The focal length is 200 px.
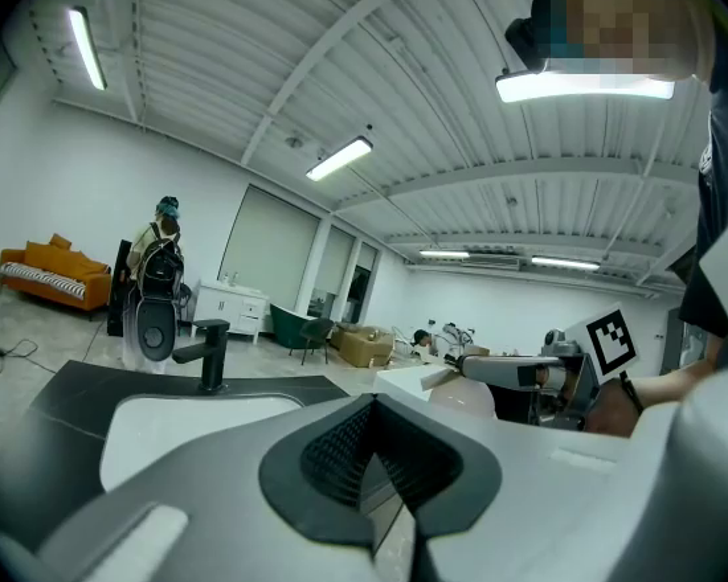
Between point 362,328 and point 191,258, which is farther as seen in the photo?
point 362,328

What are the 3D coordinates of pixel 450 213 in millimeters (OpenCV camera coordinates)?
(1427, -1301, 3049)

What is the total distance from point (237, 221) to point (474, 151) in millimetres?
3433

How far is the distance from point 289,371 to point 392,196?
2772 mm

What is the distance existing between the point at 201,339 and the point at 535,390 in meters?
3.221

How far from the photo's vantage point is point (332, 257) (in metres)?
4.276

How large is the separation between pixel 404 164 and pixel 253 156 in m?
2.313

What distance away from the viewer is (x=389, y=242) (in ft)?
15.280

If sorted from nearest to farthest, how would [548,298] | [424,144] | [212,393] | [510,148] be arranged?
[212,393]
[510,148]
[424,144]
[548,298]

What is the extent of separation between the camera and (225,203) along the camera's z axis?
2.689 meters

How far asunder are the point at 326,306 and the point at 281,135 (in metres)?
3.260

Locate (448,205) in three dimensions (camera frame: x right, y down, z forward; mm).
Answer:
(1302, -1349, 2858)

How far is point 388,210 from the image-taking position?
3.575m

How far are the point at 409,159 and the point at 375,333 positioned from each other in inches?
106.68

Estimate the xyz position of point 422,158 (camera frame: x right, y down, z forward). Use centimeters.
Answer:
(67.5, -156.8, 205.5)

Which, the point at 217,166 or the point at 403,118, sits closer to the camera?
the point at 403,118

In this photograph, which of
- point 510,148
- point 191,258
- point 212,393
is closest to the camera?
point 212,393

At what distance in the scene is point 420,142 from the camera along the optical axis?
1831 millimetres

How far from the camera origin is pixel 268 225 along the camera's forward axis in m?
3.267

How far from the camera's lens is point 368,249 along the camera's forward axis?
4.817 metres

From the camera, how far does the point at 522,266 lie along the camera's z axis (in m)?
3.770

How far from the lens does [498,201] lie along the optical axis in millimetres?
2314

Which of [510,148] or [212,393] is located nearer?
[212,393]
